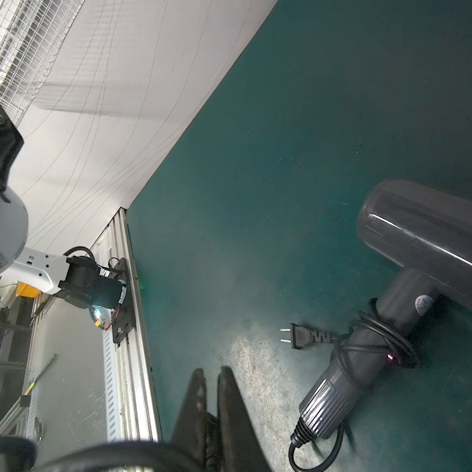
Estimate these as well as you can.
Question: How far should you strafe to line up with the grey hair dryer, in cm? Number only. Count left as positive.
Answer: -19.0

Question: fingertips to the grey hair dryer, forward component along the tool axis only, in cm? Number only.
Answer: 11.2

